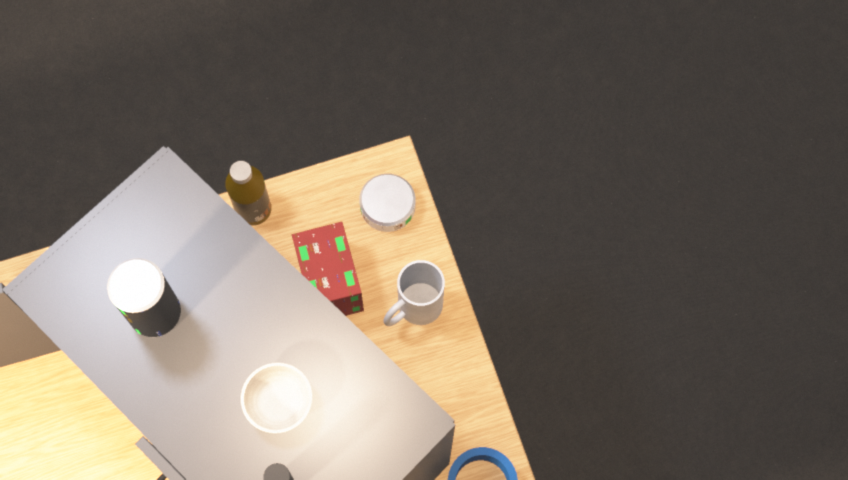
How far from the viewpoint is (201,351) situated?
160.6 cm

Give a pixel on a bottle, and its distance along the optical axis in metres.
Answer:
(248, 193), 1.866 metres

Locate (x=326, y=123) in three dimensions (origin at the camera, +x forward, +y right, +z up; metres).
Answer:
(2.964, -0.223, 0.267)

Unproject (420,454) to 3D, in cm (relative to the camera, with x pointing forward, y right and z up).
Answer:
(156.6, -0.4, -25.9)

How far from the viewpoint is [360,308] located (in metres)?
1.91

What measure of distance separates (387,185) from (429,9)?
1.20 meters

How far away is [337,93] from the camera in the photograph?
2.99 metres

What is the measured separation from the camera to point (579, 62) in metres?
3.02

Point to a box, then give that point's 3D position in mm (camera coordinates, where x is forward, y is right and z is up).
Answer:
(330, 266), at (1854, -134, -38)

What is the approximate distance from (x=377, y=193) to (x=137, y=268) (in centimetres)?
52.6

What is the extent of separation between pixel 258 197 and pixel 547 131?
1211 mm

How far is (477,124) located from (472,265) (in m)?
0.34

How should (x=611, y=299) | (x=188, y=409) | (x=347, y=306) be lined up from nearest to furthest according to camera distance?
(x=188, y=409) → (x=347, y=306) → (x=611, y=299)

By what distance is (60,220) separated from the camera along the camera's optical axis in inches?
113.49

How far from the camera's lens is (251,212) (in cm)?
192.1

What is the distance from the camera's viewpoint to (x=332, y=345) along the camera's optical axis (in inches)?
63.38

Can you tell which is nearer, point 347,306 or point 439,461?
point 439,461

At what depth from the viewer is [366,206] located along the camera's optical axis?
1.95 metres

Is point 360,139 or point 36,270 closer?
point 36,270
